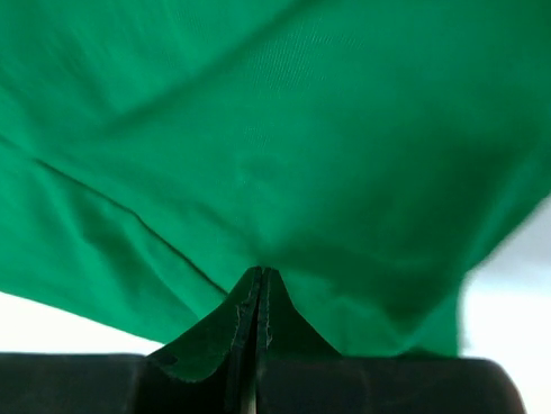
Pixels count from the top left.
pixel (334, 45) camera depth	0.117m
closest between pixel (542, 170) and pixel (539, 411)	pixel (542, 170)
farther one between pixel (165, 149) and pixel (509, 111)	pixel (165, 149)
